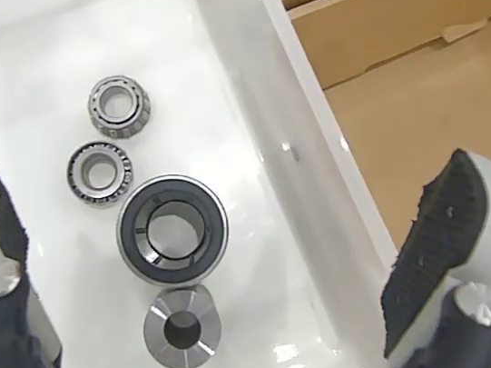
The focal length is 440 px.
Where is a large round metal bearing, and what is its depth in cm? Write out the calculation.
Location: (171, 227)
Edge pixels: (117, 231), (227, 231)
Size in the image = 227 - 117 = 110 px
Real size ~ 5.0 cm
Depth = focal length * real size / size in the image = 440 * 5.0 / 110 = 20.0 cm
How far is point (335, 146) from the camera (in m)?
0.18
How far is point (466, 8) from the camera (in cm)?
26.6
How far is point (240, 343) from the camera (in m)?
0.26
